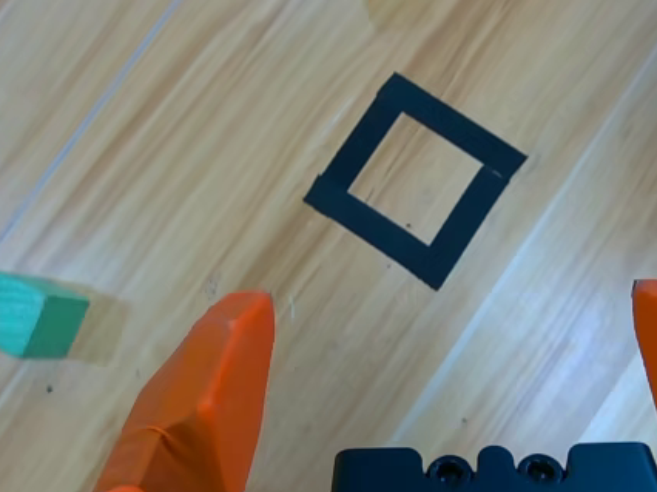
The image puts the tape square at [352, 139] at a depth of 38.8 cm.
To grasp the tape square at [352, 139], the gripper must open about 10.0 cm.
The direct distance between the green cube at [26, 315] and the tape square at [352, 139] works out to 21.7 cm.
